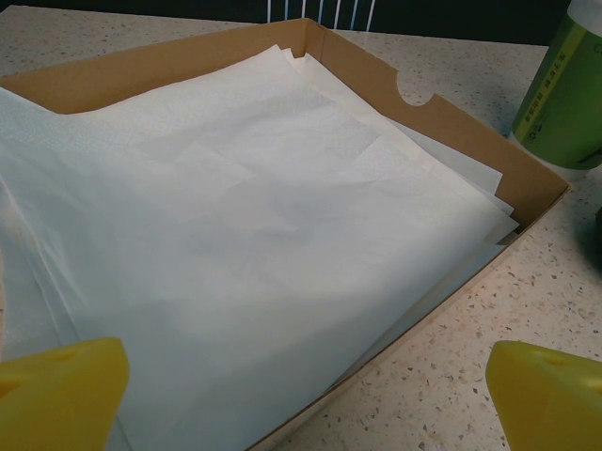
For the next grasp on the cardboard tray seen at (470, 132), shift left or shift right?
Right
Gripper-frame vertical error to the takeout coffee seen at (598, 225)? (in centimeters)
Down by 2.3 cm
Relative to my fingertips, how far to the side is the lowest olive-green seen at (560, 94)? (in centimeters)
Right by 15.7 cm
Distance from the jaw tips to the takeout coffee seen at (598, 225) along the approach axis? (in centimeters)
About 12.2 cm
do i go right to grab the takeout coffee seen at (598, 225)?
Yes
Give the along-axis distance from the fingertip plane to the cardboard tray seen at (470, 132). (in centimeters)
About 14.0 cm
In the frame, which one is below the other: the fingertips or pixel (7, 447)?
Pixel (7, 447)
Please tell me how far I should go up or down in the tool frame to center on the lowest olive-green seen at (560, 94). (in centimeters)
Up by 4.3 cm
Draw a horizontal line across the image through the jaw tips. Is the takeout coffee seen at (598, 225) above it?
Yes
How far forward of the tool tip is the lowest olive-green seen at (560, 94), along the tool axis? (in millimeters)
About 174 mm
